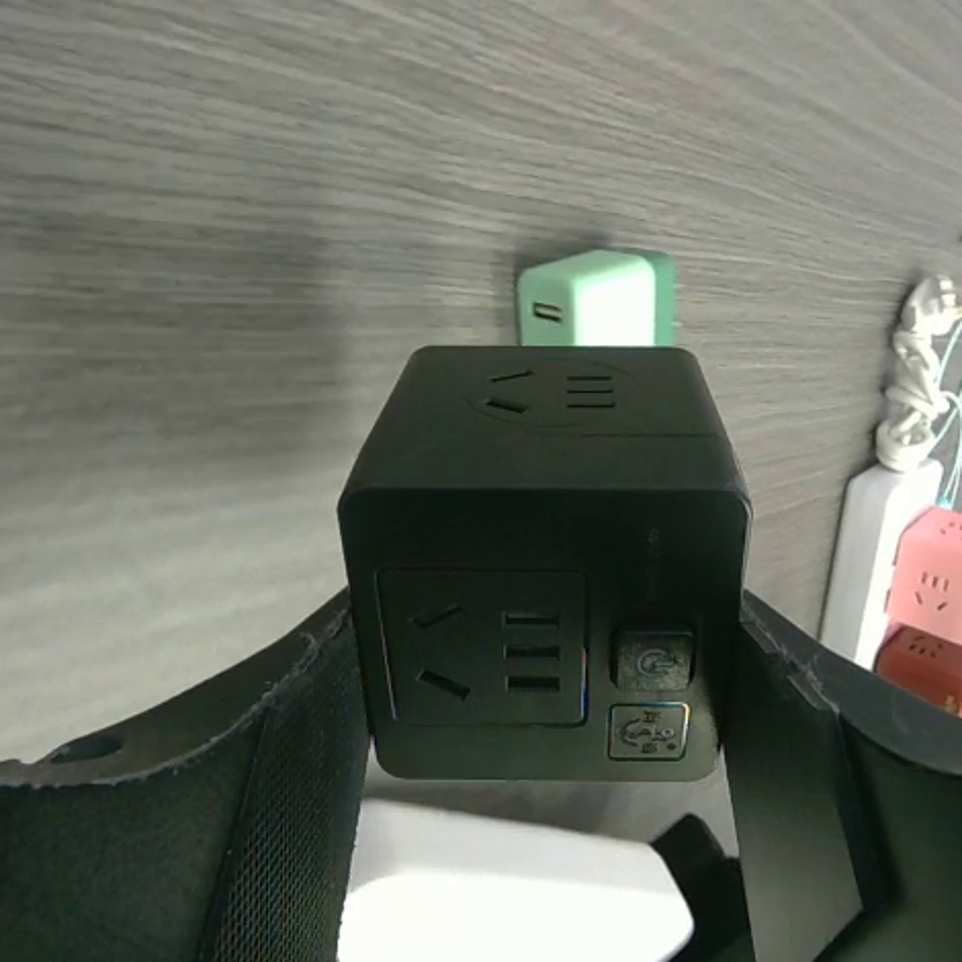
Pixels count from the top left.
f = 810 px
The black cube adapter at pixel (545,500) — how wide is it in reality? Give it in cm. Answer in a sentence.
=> The black cube adapter at pixel (545,500) is approximately 5.5 centimetres in width.
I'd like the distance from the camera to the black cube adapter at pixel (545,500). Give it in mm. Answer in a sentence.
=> The camera is separated from the black cube adapter at pixel (545,500) by 108 millimetres.
